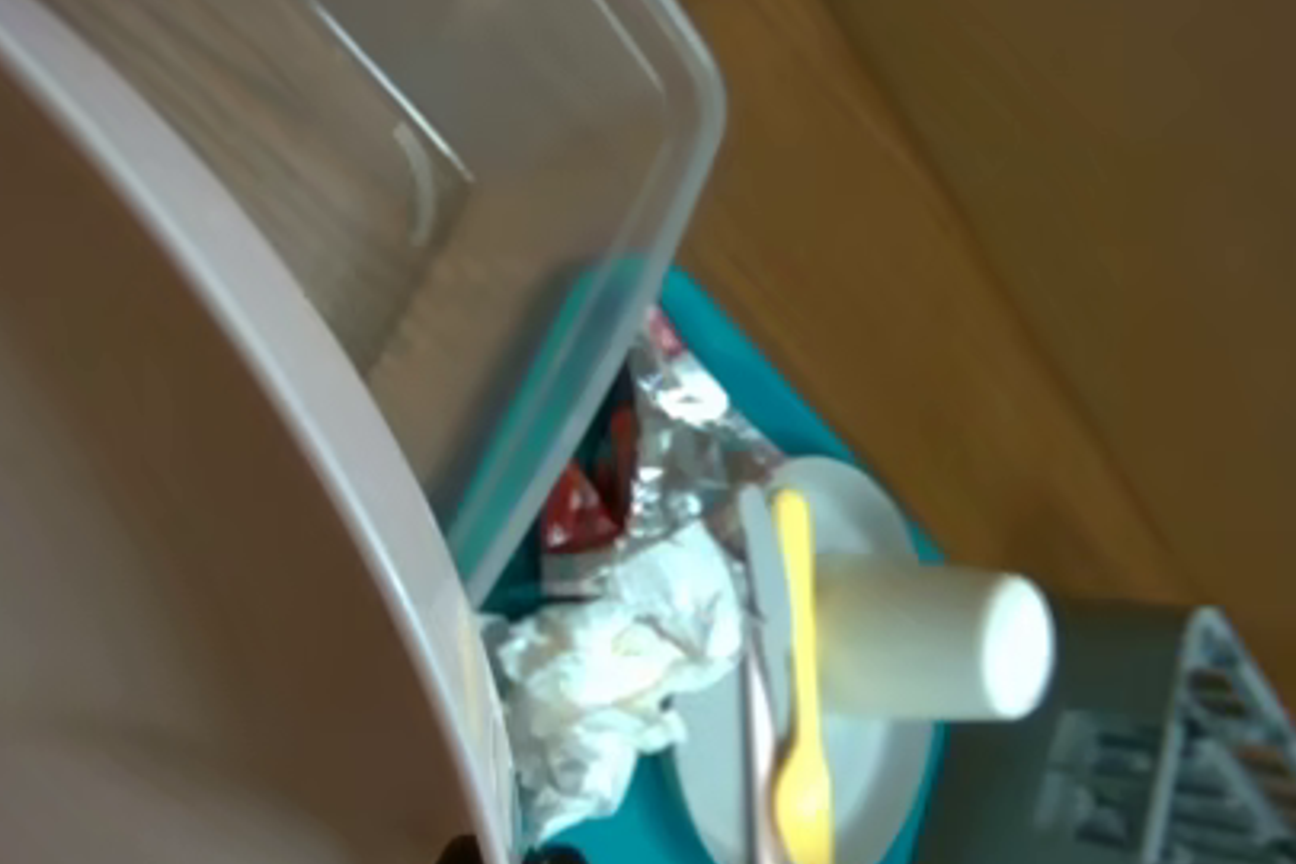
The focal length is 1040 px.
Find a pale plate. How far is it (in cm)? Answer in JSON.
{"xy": [875, 750], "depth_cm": 48.7}
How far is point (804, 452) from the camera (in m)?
0.456
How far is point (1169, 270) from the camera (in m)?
0.533
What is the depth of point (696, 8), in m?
0.433
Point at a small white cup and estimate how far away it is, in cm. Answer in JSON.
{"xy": [939, 632], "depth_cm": 40.8}
